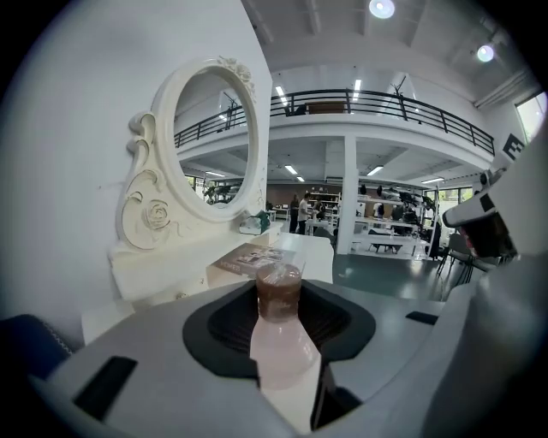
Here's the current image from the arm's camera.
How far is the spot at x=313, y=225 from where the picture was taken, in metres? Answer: 3.022 m.
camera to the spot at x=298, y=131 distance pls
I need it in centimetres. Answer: 229.4 cm.
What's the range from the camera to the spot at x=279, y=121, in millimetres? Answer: 2335 mm.
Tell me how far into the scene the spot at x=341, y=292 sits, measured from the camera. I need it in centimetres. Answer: 6.9 cm.
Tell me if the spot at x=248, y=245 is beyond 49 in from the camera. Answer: No.
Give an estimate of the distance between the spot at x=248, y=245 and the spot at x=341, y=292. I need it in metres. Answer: 0.455 m.
